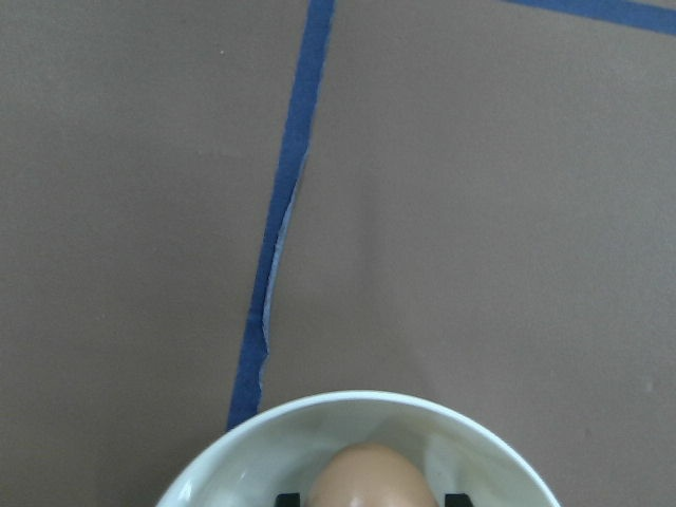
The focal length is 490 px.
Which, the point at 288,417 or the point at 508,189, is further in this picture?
the point at 508,189

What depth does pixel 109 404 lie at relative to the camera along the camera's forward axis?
0.170m

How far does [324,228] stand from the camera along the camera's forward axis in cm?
17.6

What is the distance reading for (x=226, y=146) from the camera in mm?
177

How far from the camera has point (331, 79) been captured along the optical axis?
0.180 metres

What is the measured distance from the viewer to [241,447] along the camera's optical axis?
0.152 metres

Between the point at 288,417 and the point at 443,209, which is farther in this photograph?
the point at 443,209

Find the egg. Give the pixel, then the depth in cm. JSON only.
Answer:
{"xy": [370, 481], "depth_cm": 15.3}

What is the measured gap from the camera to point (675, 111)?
0.604 feet

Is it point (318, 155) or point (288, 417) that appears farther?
point (318, 155)

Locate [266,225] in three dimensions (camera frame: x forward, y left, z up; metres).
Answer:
(0.176, 0.026, 0.011)

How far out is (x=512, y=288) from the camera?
0.177m

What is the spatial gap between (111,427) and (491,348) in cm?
13.6

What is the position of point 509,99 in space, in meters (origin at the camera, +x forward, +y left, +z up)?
(0.182, -0.063, 0.058)

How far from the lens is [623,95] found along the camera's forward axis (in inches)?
7.24

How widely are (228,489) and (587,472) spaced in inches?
4.93

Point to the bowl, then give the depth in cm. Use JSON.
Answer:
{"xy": [265, 445], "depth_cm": 16.2}

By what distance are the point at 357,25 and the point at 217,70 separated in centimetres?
5.4

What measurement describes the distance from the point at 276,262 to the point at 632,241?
0.427ft
